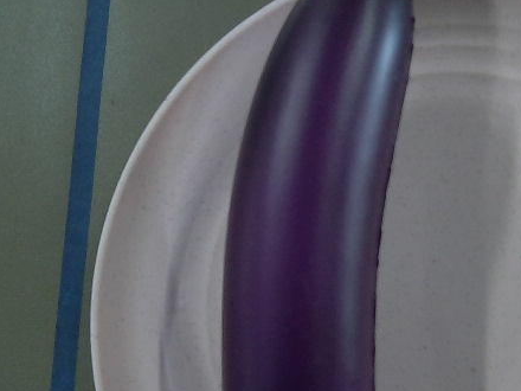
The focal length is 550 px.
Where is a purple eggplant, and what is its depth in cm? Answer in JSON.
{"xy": [315, 158], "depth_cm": 13.1}
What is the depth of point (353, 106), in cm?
13.4
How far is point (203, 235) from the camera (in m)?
0.20
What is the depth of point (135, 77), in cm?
22.2
